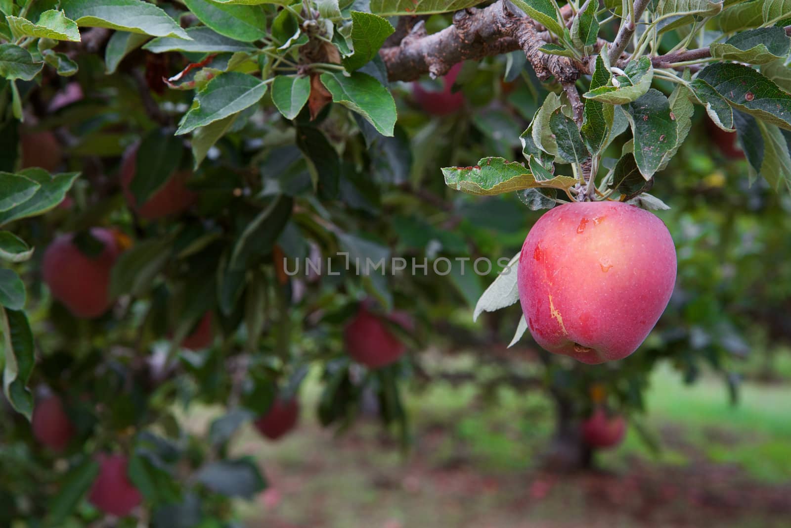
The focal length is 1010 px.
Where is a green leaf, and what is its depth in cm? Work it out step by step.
Position in the image: (499, 178)
Endpoints: (444, 175), (575, 179)
Apparent size = √((575 − 444)² + (179 − 175)²) = 131 px
Physical size ≈ 6.3 cm
Distance = focal length × physical size ÷ apparent size = 1010 × 6.3 ÷ 131 = 48.6 cm
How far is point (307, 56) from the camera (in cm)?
58.5
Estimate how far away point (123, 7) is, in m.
0.544
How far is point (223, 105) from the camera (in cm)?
53.8
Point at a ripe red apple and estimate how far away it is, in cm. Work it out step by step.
Position in the image: (595, 279)
Endpoints: (550, 351), (639, 210)
Apparent size = √((639 − 550)² + (351 − 210)²) = 167 px
Physical size ≈ 8.1 cm
Distance = focal length × physical size ÷ apparent size = 1010 × 8.1 ÷ 167 = 49.0 cm
